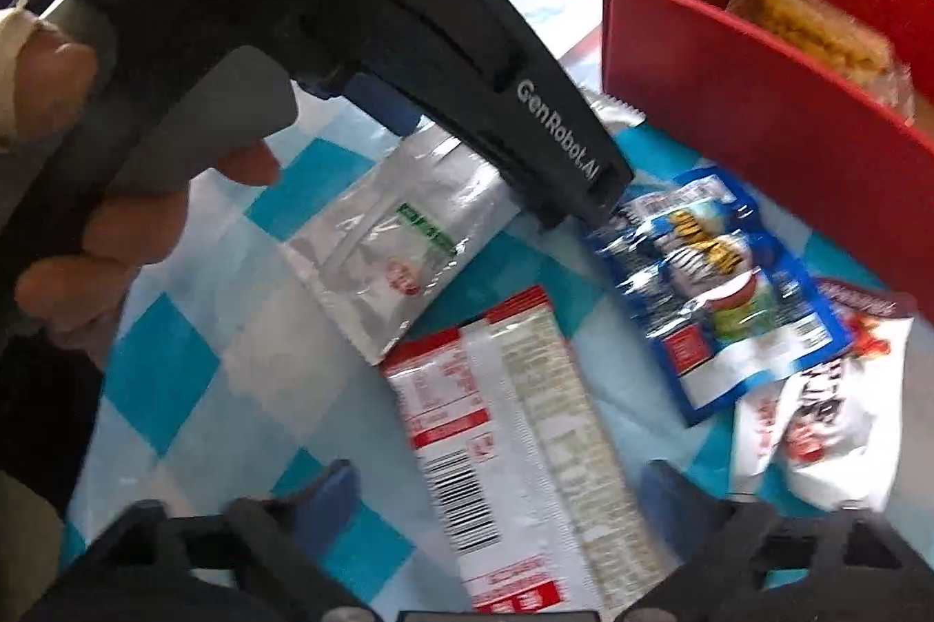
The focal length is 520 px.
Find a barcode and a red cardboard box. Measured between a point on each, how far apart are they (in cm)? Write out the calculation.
Barcode: at (453, 481), depth ~ 15.2 cm
Red cardboard box: at (709, 78), depth ~ 15.5 cm
Offset in the image plane ~ 16.5 cm
Depth offset = 15.5 - 15.2 = 0.3 cm
Straight-line distance = sqrt(offset in the image plane**2 + depth offset**2) = sqrt(16.5**2 + 0.3**2) = 16.5 cm
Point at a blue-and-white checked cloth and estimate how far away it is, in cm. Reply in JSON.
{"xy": [235, 388], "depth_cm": 18.2}
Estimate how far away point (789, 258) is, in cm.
15.4
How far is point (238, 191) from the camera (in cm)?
21.9
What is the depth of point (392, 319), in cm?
17.1
